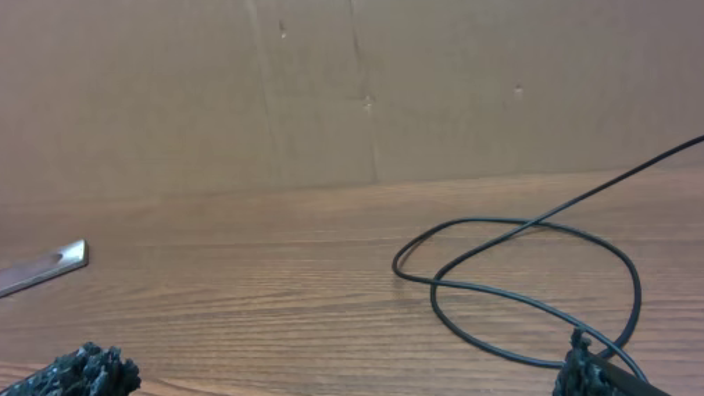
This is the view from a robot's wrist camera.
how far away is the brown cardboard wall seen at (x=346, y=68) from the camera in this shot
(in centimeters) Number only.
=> 60.1
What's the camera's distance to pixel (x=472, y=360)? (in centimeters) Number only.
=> 32.9
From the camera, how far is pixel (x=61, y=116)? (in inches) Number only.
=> 29.9
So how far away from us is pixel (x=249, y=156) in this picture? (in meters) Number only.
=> 0.695
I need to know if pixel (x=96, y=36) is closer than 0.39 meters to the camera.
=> no
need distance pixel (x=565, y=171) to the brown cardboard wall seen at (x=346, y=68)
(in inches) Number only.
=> 12.4
